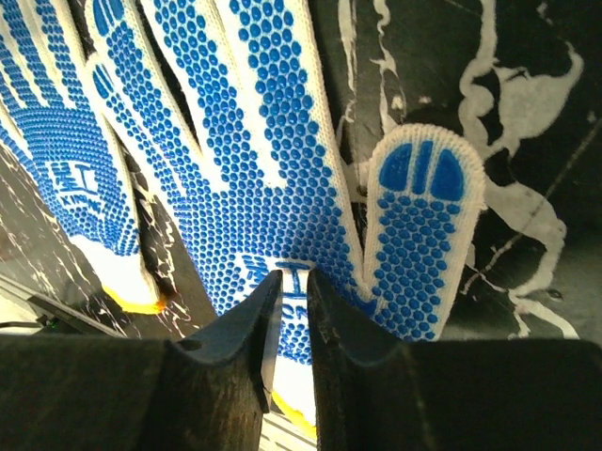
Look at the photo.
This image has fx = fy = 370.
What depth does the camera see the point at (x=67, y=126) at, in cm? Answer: Around 19.1 centimetres
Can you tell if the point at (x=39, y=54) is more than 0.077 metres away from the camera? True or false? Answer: True
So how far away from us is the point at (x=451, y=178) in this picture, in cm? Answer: Around 9.5 centimetres
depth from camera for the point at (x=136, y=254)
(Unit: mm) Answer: Around 219 millimetres
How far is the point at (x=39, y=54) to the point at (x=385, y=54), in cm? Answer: Around 16.2 centimetres
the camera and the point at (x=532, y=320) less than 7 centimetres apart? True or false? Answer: False
